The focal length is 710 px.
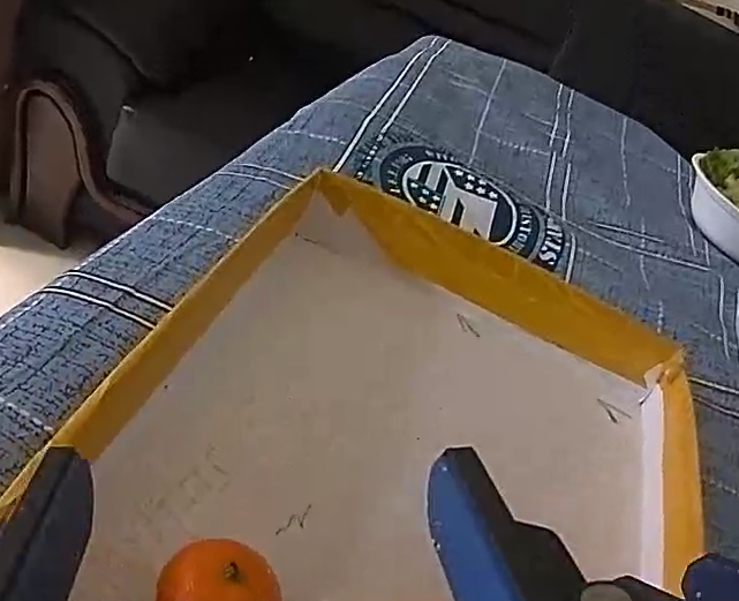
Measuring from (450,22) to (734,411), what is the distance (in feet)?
4.248

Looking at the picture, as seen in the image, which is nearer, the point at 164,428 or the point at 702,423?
the point at 164,428

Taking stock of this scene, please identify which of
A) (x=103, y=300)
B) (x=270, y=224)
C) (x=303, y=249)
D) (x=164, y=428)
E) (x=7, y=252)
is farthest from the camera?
(x=7, y=252)

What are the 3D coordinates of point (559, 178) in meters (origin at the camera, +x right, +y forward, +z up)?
(0.165, 0.590, 0.103)

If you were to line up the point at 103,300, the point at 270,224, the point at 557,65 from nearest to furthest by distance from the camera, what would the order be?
the point at 103,300
the point at 270,224
the point at 557,65

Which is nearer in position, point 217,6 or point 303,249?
point 303,249

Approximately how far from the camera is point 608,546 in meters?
0.295

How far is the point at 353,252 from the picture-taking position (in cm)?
38.3

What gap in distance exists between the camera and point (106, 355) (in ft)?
0.878

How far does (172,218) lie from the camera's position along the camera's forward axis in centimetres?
36.2

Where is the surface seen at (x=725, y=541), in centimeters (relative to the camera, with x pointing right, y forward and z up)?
(19.2, 32.6, -12.6)

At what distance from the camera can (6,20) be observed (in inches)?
45.79

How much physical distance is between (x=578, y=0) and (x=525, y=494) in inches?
57.28

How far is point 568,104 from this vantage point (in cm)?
74.1

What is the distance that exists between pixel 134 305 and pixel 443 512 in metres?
0.222

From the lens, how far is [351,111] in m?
0.531

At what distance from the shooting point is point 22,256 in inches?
53.60

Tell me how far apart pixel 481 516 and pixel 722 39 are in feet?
5.707

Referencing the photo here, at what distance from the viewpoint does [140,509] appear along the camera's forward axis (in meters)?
0.226

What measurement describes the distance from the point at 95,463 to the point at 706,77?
163.2 cm

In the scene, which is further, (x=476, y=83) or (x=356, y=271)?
(x=476, y=83)

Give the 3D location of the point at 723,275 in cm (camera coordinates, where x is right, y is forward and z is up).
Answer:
(31.5, 57.2, 1.9)

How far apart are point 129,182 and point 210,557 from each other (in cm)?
118.5
